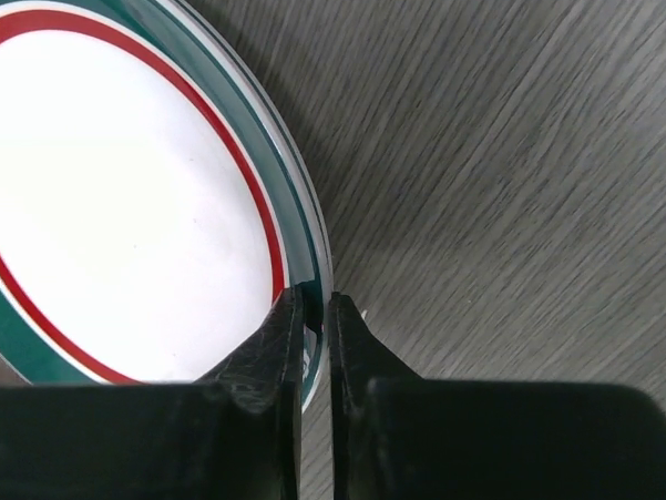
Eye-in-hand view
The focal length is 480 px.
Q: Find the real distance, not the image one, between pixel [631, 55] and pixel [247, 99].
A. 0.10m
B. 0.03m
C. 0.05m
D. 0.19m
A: A
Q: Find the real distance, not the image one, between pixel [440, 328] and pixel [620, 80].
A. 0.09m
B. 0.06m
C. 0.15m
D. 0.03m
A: A
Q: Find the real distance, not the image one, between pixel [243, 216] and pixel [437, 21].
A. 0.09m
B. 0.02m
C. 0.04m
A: A
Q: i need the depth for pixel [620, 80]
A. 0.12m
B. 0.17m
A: A
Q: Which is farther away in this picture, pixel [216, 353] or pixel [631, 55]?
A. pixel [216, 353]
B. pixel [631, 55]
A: A
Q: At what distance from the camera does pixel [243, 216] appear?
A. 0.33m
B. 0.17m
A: B
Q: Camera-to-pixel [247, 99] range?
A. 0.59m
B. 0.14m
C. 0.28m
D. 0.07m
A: B
